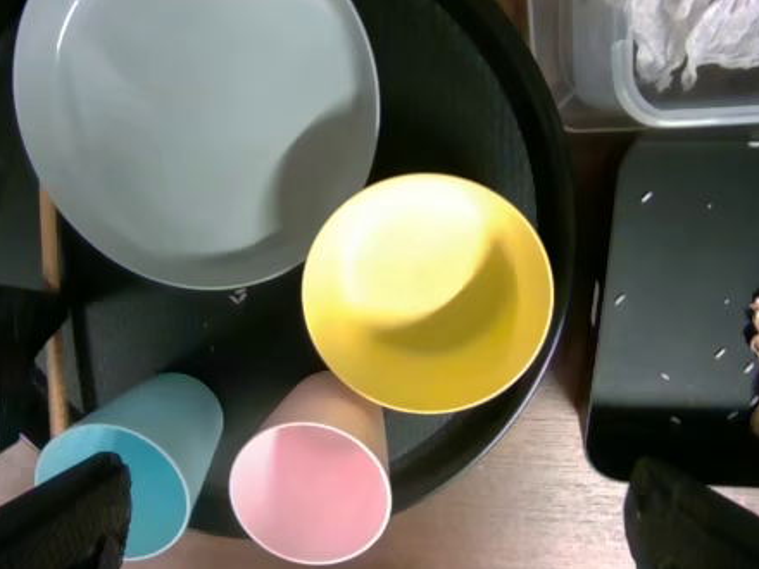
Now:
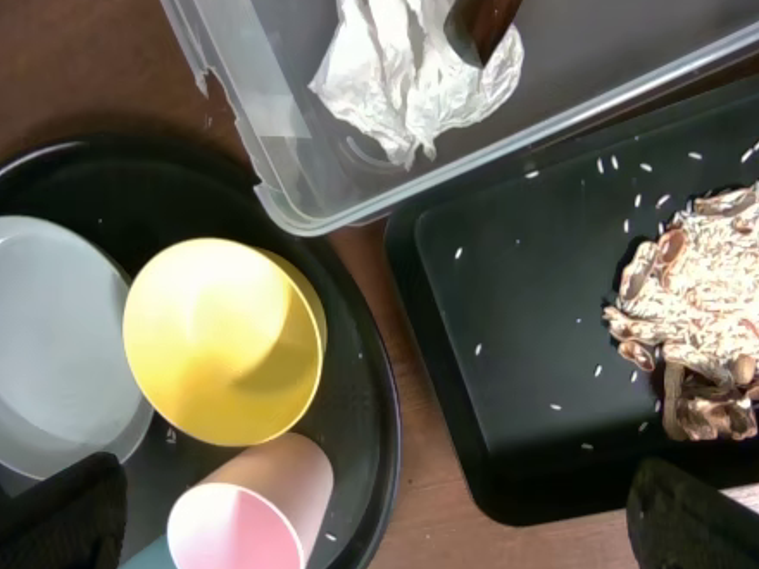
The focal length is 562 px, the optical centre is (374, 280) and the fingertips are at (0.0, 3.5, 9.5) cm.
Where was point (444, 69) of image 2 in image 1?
out of view
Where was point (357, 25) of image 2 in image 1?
out of view
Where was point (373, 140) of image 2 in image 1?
[634, 42]
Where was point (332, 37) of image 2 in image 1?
out of view
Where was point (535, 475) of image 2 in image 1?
[621, 434]
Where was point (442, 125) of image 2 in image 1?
[707, 56]
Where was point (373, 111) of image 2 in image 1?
[644, 9]
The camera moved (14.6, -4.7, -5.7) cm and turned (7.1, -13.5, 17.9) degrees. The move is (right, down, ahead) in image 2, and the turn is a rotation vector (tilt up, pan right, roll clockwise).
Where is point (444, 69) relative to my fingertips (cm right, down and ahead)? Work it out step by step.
Match in image 1: out of view, so can't triangulate
Depth by eye ≈ 27.6 cm
Right of the camera = (x − centre x) × depth / focal length = (444 − 374) × 27.6 / 562 = 3.4 cm
Down from the camera = (y − centre y) × depth / focal length = (69 − 280) × 27.6 / 562 = -10.4 cm
Offset = (right, down, depth) − fingertips = (3.4, -10.4, 27.6) − (0.0, 3.5, 9.5) = (3.4, -13.9, 18.1) cm
Between the fingers? no
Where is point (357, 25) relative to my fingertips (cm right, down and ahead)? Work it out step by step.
Match in image 1: out of view, so can't triangulate
Depth by eye ≈ 28.9 cm
Right of the camera = (x − centre x) × depth / focal length = (357 − 374) × 28.9 / 562 = -0.9 cm
Down from the camera = (y − centre y) × depth / focal length = (25 − 280) × 28.9 / 562 = -13.1 cm
Offset = (right, down, depth) − fingertips = (-0.9, -13.1, 28.9) − (0.0, 3.5, 9.5) = (-0.9, -16.6, 19.4) cm
Between the fingers? no
